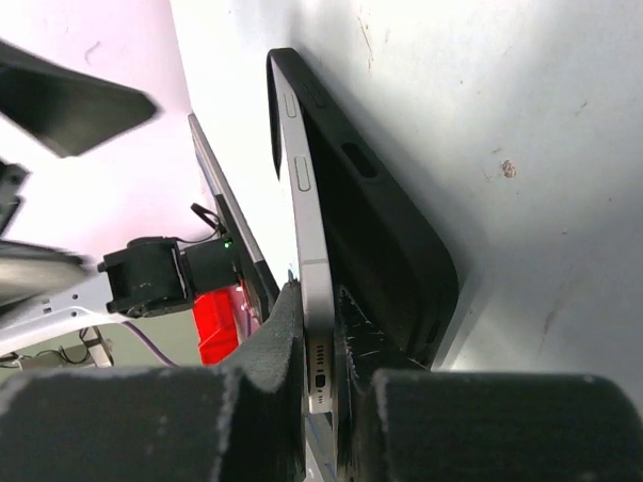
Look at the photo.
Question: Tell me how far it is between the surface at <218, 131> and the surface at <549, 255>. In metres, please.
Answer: Roughly 0.436m

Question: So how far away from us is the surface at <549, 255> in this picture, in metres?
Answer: Roughly 0.089m

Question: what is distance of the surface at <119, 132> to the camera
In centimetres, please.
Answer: Roughly 21.6cm

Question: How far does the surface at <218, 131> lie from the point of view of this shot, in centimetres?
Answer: Roughly 47.2cm

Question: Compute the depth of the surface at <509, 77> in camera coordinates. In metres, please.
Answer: Roughly 0.086m

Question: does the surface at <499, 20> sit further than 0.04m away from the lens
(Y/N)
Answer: Y

